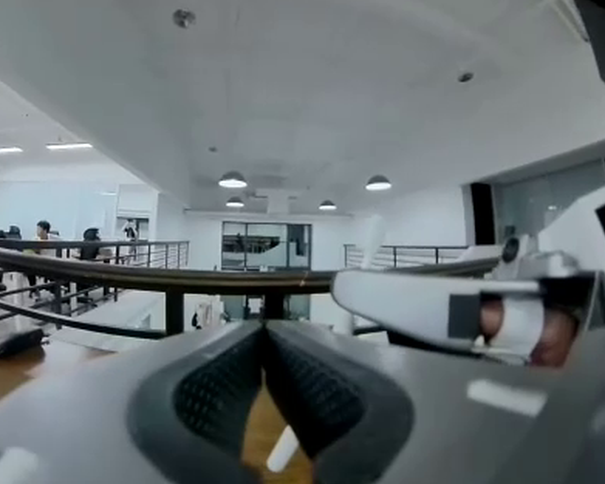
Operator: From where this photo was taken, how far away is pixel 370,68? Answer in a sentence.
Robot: Looking through the camera, pixel 370,68 is about 2.54m away.
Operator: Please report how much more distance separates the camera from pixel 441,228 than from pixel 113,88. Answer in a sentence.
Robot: The distance from the camera to pixel 441,228 exceeds that to pixel 113,88 by 3.05m.
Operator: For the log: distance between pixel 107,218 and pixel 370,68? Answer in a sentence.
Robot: In the real scene, pixel 107,218 and pixel 370,68 are separated by 5.73m, point to point.
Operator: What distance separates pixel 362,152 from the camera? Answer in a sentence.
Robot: Measured from the camera, pixel 362,152 is 4.81m away.
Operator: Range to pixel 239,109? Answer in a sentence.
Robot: Pixel 239,109 lies at roughly 3.29m from the camera.
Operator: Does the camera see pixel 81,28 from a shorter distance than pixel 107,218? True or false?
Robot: True.
